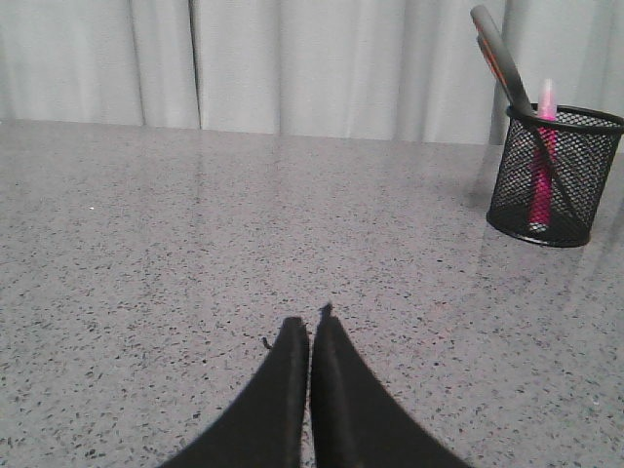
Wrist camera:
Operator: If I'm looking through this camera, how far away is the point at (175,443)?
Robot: ~7.5 in
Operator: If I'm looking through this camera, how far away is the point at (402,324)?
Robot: ~10.7 in
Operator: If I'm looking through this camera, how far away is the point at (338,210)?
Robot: ~16.6 in
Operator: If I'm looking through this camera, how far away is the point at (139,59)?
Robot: ~24.0 in
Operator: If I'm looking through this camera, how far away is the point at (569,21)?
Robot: ~24.0 in
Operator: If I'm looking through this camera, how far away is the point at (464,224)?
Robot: ~16.0 in
